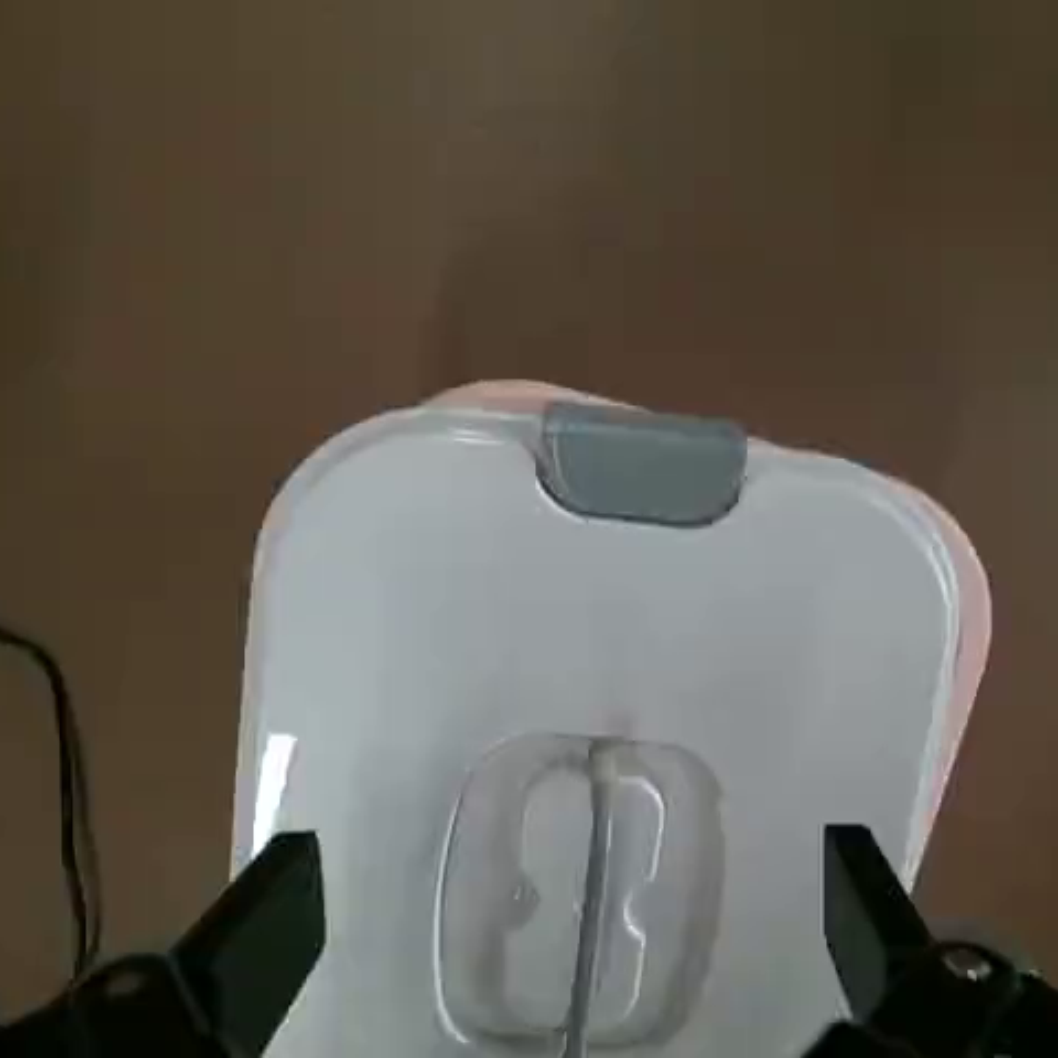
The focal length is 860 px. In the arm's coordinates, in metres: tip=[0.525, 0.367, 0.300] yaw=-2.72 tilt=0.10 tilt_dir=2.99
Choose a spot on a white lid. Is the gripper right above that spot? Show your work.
White lid: pixel (508, 693)
Going straight down, the gripper lands at: (569, 630)
Error right in the picture ≈ -0.021 m
Error up in the picture ≈ -0.021 m
Picture right, in the arm's axes = (cos(yaw), sin(yaw)) = (cos(-2.72), sin(-2.72)) = (-0.912, -0.409)
Picture up, in the arm's axes = (-sin(yaw), cos(yaw)) = (0.409, -0.912)
Move = error right · picture right + error up · picture up = -0.021 · (-0.912, -0.409) + (-0.021) · (0.409, -0.912) = (0.011, 0.028) m
Goal = tip + move = (0.525, 0.367) + (0.011, 0.028) = (0.536, 0.395) m
Length of the move = √(0.011² + 0.028²) = 0.030 m
Lined up (within 0.02 m)? 0.030 ≥ 0.02, so no
